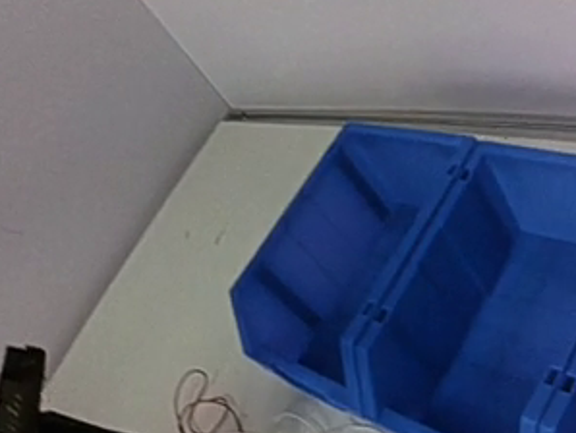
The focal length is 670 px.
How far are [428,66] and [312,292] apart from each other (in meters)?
0.291

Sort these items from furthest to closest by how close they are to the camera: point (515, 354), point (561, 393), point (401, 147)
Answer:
point (401, 147) → point (515, 354) → point (561, 393)

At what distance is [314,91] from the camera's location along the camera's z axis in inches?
34.88

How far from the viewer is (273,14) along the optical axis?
2.582ft

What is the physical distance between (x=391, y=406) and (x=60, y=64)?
2.014ft

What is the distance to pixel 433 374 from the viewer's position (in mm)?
530

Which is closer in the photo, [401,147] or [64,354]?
[401,147]

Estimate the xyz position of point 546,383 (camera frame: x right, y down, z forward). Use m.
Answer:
(0.158, 0.103, 0.379)

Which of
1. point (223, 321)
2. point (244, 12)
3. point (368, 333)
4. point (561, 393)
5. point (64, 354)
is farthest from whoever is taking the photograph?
point (64, 354)

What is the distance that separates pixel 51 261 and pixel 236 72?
0.374 meters

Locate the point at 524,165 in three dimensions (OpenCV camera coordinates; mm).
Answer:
(186, -41, 500)

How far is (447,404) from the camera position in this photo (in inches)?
20.60

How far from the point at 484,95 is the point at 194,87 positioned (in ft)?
1.514

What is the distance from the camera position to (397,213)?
685 millimetres

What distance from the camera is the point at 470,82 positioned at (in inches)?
27.85

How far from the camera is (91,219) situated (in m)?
0.891

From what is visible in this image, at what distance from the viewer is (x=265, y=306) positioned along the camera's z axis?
0.604 meters

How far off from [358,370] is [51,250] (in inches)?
20.75

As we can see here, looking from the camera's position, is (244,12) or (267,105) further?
(267,105)

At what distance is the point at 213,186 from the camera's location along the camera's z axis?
0.914m

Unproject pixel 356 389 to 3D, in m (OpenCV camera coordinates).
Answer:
(0.052, 0.131, 0.492)

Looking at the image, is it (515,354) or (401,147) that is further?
(401,147)

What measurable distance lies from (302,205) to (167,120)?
42.1cm
